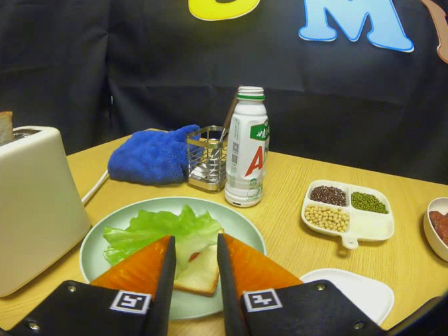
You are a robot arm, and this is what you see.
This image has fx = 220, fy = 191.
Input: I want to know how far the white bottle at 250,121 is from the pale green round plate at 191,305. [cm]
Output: 26.7
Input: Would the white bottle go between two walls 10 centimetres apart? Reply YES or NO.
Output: YES
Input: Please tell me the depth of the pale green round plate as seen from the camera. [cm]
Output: 15.8
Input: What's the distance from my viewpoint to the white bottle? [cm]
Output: 29.2
